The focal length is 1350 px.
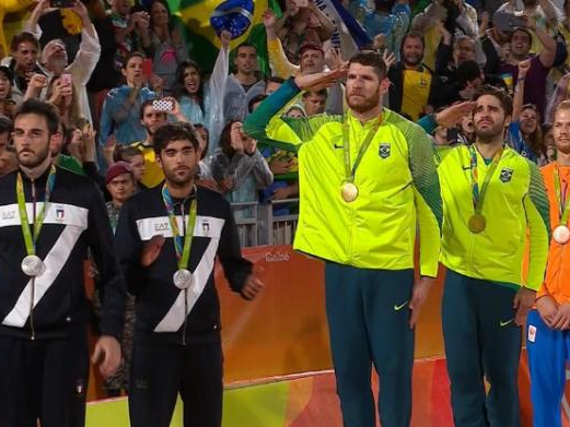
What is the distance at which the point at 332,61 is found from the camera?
42.0 ft

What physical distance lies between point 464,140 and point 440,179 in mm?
2601

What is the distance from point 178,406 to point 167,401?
139cm

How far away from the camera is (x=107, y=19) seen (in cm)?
1253

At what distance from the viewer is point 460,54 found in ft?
48.3

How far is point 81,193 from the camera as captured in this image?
6.92 meters

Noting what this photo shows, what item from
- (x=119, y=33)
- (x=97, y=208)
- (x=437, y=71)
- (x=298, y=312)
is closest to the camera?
(x=97, y=208)

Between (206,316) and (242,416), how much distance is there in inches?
71.5

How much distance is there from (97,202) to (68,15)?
5.49 metres

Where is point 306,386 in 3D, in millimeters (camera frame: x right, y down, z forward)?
(155, 1223, 9563)

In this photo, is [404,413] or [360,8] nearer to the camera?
[404,413]

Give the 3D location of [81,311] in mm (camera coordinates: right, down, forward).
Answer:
(-1045, 506, 6941)

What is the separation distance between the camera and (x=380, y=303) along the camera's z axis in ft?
25.3

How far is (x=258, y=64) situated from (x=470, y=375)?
5229 millimetres

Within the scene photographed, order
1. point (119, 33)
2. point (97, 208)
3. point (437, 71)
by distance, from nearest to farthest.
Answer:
point (97, 208), point (119, 33), point (437, 71)

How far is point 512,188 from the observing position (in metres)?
8.59

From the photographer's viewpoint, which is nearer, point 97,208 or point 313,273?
point 97,208

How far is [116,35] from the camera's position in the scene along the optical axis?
12515 mm

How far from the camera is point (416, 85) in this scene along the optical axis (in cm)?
1406

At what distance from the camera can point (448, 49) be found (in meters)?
15.0

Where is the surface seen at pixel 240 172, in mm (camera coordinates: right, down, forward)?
(-351, -326, 10594)

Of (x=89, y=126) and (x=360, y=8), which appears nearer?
(x=89, y=126)

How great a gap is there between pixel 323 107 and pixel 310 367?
2819 millimetres
